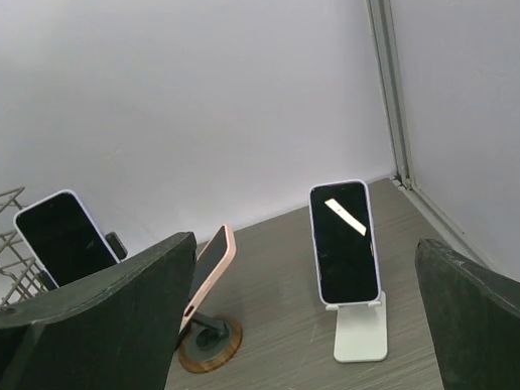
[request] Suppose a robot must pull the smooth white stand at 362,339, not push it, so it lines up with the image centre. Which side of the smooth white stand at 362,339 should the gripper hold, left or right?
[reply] left
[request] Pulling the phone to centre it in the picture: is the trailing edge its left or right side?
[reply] right
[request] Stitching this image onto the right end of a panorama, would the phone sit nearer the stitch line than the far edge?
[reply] no
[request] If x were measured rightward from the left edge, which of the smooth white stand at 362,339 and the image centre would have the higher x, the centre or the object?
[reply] the object
